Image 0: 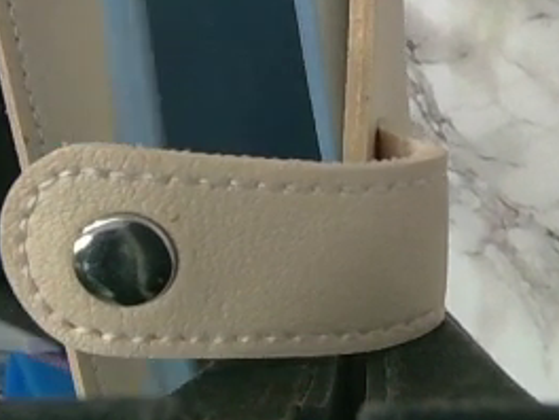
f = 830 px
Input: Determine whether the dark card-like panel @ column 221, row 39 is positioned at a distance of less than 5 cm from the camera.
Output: no
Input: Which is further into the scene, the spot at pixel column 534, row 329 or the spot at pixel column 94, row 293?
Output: the spot at pixel column 534, row 329
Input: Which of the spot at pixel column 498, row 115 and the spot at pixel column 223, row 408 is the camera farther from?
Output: the spot at pixel column 498, row 115
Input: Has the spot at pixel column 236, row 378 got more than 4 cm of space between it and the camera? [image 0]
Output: yes
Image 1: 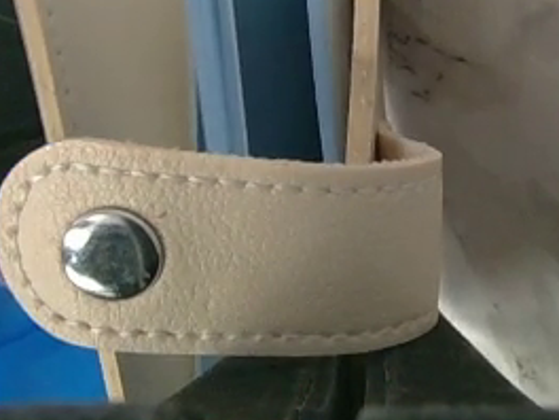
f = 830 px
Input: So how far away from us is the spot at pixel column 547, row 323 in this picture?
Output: 16.0 cm
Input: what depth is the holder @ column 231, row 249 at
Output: 8.6 cm
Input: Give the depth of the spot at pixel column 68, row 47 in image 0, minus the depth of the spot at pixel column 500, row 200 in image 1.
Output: -3.3 cm
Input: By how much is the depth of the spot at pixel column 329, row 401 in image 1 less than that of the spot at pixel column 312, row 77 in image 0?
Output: 2.8 cm
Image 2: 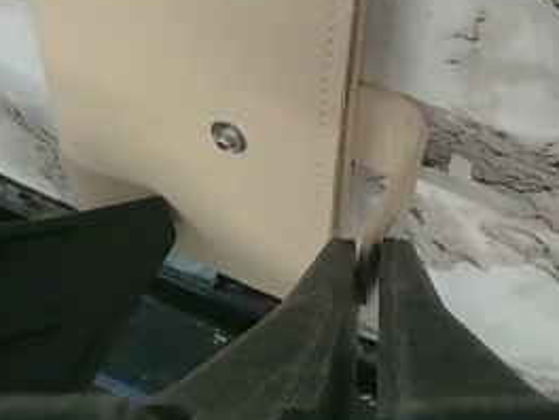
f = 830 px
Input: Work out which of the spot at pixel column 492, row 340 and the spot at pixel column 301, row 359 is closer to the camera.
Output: the spot at pixel column 301, row 359
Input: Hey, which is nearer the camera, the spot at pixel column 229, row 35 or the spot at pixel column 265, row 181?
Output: the spot at pixel column 229, row 35
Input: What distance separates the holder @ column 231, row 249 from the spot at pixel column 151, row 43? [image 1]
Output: 5.3 cm
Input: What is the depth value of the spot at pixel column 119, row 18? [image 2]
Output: 17.4 cm
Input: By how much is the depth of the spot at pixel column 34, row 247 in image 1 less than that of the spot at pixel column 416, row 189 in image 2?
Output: 10.4 cm
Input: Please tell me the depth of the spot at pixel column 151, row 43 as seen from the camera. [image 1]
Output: 12.9 cm
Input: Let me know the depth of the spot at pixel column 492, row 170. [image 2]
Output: 17.6 cm
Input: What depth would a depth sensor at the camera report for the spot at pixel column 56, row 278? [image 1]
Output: 8.7 cm
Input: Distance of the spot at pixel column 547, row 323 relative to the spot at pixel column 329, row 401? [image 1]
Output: 9.4 cm
